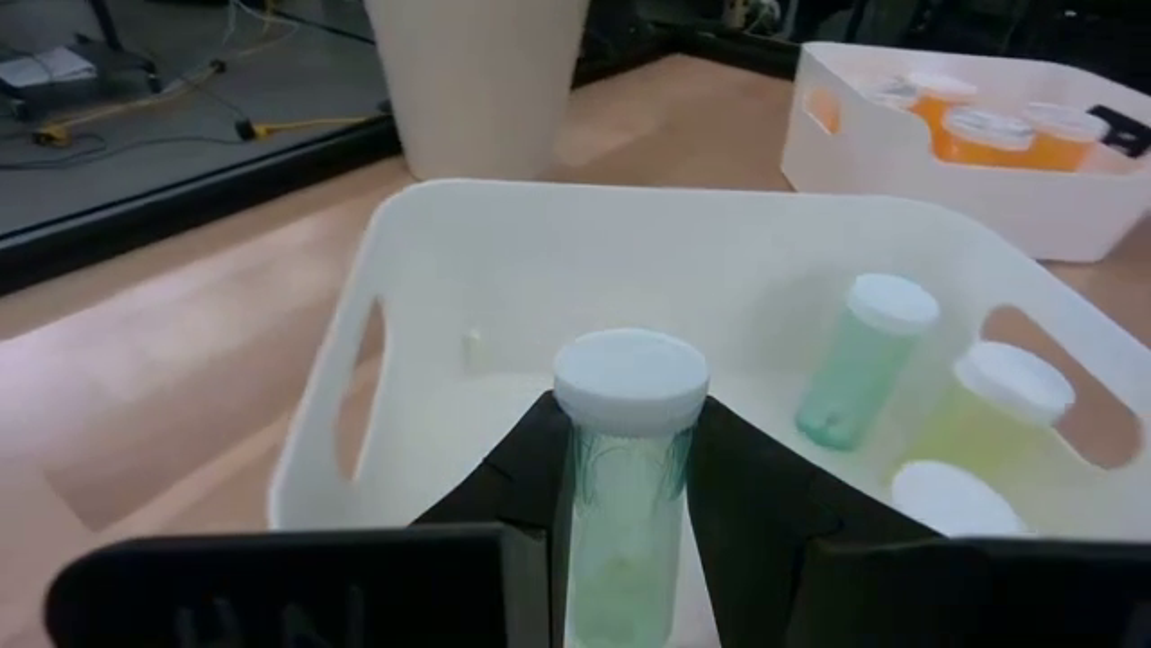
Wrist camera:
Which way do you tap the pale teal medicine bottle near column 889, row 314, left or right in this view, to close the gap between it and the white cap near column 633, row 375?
Left
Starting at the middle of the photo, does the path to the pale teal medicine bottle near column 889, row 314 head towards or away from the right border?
Towards
